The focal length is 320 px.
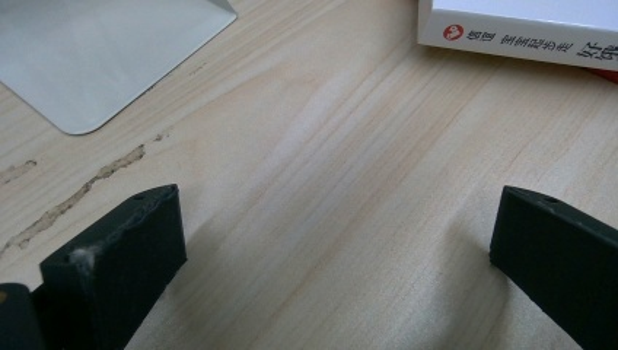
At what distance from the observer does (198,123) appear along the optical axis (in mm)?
117

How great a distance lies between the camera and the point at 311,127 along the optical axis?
4.60 inches

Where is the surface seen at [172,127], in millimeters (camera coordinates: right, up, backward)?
(-50, 18, -117)

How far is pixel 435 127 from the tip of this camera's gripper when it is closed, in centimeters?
4.5

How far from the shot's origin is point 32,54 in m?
0.132

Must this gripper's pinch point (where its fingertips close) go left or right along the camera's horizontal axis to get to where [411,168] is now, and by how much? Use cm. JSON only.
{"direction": "right", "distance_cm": 2.6}

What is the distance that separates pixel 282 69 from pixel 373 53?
0.131 ft

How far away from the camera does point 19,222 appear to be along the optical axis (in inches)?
3.94

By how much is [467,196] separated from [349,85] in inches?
2.38

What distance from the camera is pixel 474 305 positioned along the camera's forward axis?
0.090 meters

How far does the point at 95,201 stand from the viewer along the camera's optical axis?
4.06 inches

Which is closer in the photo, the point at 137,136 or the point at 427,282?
the point at 427,282

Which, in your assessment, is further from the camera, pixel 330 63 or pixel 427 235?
pixel 330 63

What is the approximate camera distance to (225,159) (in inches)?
4.36

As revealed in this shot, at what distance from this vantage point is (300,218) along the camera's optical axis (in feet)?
0.332

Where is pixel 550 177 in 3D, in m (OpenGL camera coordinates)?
(0.083, -0.001, -0.108)

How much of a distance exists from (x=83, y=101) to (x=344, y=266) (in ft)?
0.380

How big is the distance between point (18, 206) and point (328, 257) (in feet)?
0.334

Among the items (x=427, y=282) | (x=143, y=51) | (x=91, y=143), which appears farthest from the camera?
(x=143, y=51)

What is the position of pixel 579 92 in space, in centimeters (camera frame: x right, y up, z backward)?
(10.8, 3.3, -12.5)

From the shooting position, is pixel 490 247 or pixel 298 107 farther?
pixel 298 107

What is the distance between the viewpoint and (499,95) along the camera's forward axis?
0.408 ft

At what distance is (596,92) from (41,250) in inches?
8.12

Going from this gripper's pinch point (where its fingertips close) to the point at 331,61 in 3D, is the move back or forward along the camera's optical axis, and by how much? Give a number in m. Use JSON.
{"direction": "forward", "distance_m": 0.019}

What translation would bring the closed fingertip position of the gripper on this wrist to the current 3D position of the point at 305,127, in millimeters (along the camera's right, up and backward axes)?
(-11, 25, -3)

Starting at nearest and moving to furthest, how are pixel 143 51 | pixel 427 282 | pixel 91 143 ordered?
1. pixel 427 282
2. pixel 91 143
3. pixel 143 51

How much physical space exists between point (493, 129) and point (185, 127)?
0.374 ft
